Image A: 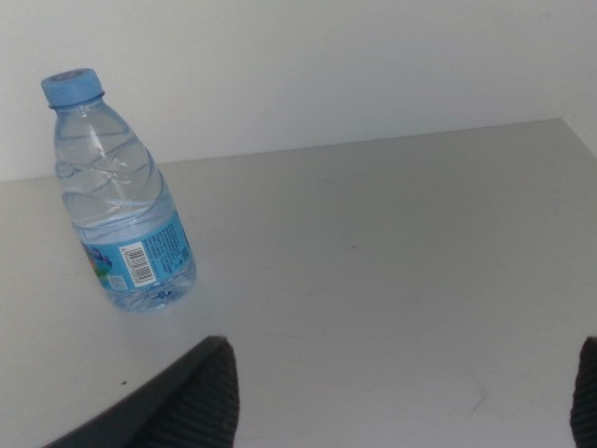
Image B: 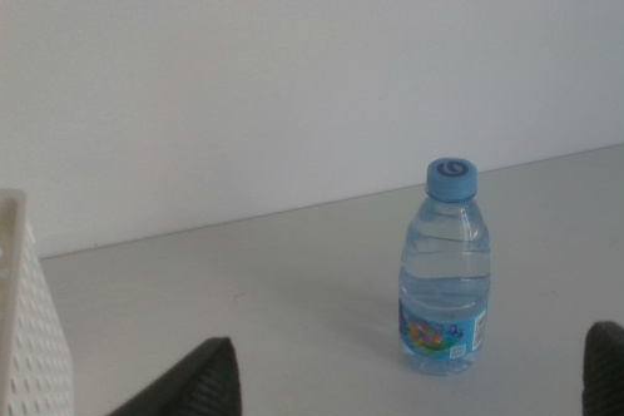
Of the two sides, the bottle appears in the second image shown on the right.
